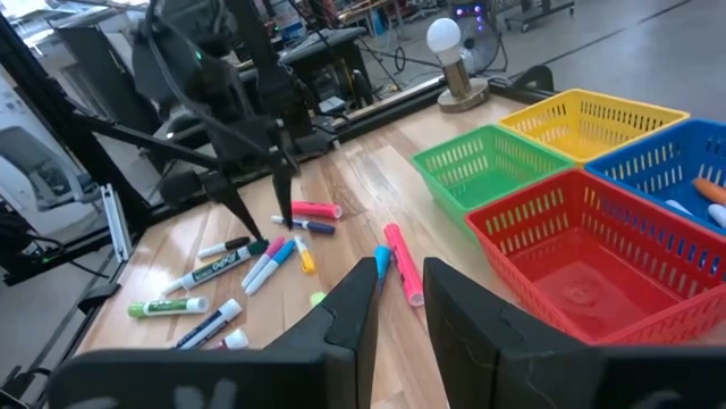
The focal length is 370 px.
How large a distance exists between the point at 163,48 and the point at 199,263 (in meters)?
0.307

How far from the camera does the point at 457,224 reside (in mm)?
397

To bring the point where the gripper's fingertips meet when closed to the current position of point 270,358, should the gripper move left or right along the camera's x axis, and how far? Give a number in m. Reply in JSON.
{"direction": "left", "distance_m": 0.020}

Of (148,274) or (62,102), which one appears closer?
(148,274)

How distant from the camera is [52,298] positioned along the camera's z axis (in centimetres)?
266.6

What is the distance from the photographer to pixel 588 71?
2727mm

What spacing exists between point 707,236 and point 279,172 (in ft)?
1.191

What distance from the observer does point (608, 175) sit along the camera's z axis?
1.061 feet

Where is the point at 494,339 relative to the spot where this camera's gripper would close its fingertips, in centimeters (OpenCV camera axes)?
(1.1, 0.4, -4.8)

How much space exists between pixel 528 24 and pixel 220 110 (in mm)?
4586

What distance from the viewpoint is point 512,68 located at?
3.230 metres

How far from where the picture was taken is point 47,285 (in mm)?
2888

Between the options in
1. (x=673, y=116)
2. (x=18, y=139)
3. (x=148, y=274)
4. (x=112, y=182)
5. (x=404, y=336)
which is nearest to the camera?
(x=404, y=336)

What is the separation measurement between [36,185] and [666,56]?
4867 mm

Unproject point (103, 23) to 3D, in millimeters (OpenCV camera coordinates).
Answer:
(-2510, -1763, 3506)

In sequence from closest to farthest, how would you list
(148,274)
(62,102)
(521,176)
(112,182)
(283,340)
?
1. (283,340)
2. (521,176)
3. (148,274)
4. (62,102)
5. (112,182)

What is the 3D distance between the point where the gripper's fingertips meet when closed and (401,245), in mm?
277

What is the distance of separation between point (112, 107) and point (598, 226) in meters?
4.438

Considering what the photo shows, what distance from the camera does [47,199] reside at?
304.0 cm

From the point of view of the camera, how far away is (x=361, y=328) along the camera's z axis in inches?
2.57

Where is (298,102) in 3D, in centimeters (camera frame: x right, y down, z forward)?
(-12.4, -19.7, 69.8)

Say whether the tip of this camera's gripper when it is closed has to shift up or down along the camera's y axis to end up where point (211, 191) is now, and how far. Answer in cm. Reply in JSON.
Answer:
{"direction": "up", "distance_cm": 3.5}

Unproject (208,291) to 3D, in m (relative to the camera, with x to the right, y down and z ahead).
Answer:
(-0.198, 0.107, 0.464)

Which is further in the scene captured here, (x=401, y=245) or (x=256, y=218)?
(x=256, y=218)

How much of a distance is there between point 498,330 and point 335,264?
366 mm

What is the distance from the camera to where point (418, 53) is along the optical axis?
4531mm

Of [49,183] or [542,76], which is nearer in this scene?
[542,76]
